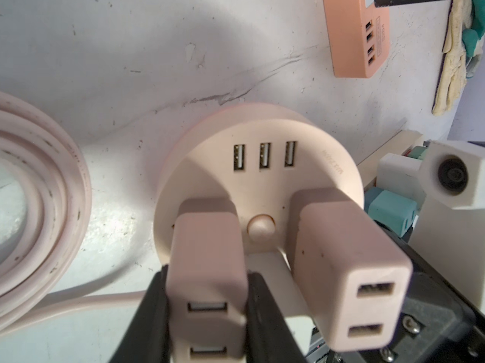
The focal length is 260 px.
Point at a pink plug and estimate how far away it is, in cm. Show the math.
Position in the image: (205, 264)
Endpoints: (165, 285), (247, 285)
Size in pixels = 247 - 165 = 82 px
Physical size: about 2.2 cm
Depth = focal length * physical size / size in pixels = 260 * 2.2 / 82 = 7.0 cm
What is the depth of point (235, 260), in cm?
7.6
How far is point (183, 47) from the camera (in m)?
0.154
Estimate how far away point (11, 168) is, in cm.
11.6
